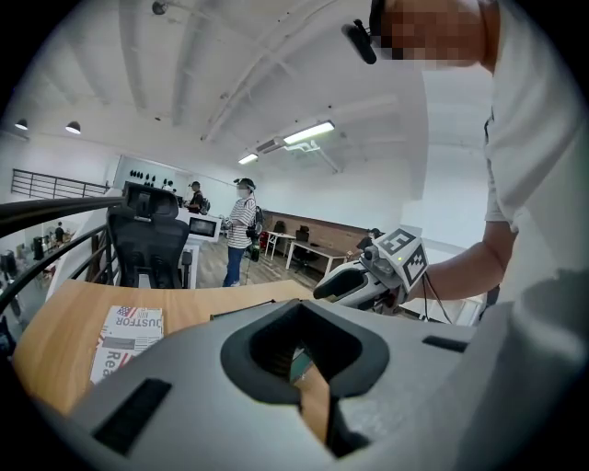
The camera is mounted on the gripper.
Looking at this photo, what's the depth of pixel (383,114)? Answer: 165 cm.
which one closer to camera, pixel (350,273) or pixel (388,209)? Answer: Pixel (350,273).
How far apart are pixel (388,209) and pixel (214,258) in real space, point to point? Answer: 383 cm.
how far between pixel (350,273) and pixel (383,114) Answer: 280 cm.
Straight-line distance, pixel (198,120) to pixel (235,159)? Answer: 210 cm.
